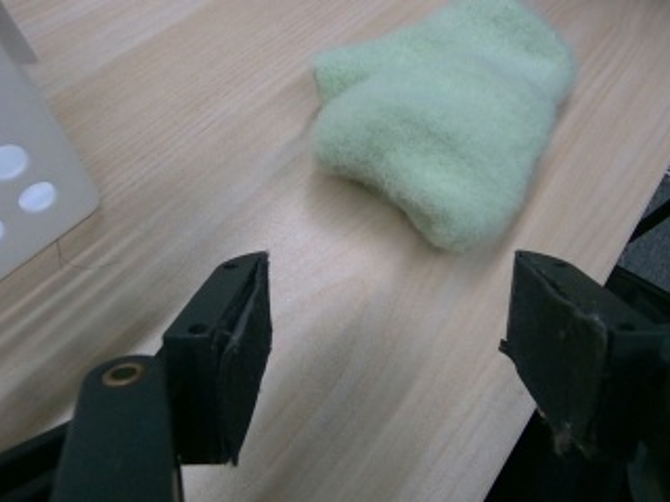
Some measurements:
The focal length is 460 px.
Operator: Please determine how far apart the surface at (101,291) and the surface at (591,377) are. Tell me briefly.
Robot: About 126 millimetres apart.
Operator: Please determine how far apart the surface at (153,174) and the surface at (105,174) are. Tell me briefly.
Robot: About 15 millimetres apart.
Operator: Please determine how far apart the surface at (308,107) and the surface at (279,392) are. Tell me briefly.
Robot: About 104 millimetres apart.
